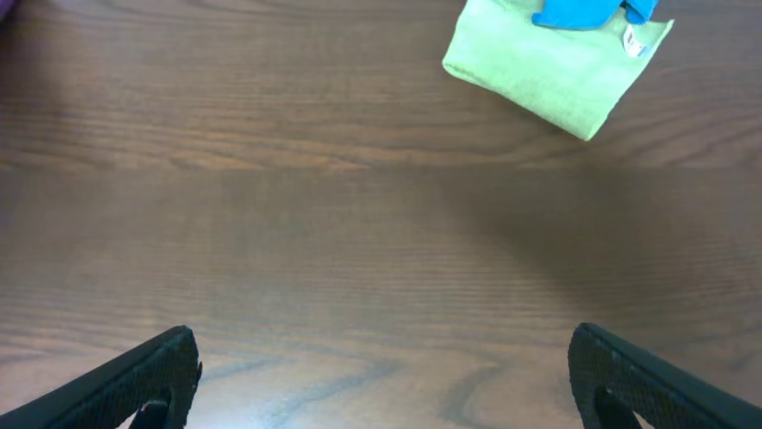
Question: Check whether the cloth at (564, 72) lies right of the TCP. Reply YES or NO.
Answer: YES

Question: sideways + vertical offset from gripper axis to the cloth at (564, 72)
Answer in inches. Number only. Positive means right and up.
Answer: [7.4, 1.5]

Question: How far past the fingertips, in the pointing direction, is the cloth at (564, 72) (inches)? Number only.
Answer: 13.5

